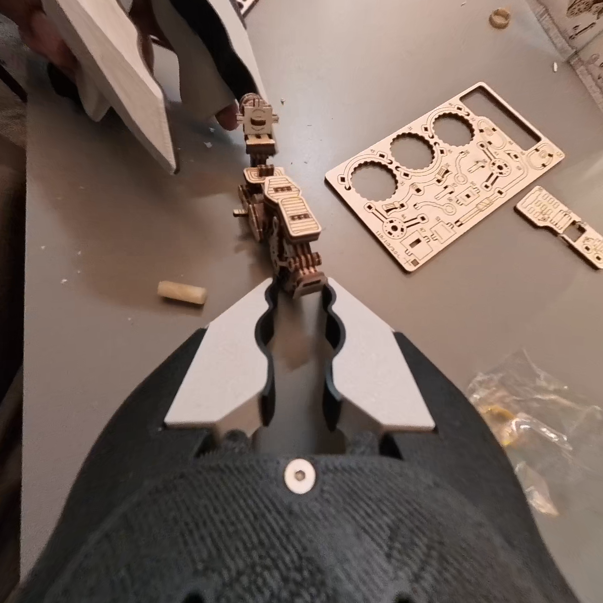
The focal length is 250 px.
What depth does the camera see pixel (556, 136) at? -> 20.0 cm.
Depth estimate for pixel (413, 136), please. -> 19.2 cm.
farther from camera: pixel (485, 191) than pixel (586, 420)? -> Yes.
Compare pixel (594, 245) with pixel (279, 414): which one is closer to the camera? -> Pixel (279, 414).
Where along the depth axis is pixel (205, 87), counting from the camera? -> 15.7 cm.
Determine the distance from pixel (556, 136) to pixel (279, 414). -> 29.4 cm.
